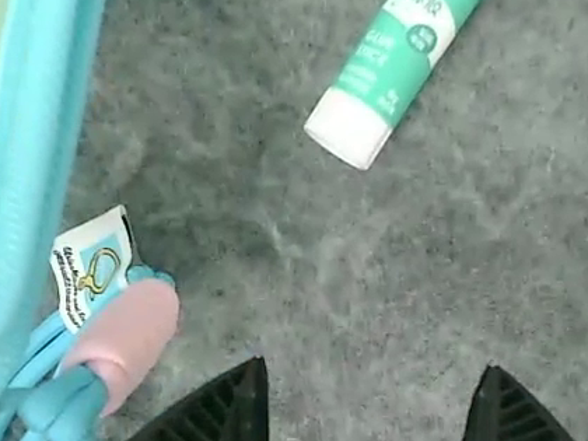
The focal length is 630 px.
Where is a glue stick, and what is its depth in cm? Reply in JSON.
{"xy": [401, 51], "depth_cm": 15.7}
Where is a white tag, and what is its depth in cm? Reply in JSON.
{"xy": [93, 268], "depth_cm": 17.7}
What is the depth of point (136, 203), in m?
0.180
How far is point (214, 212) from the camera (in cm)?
17.9
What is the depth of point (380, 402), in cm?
18.2
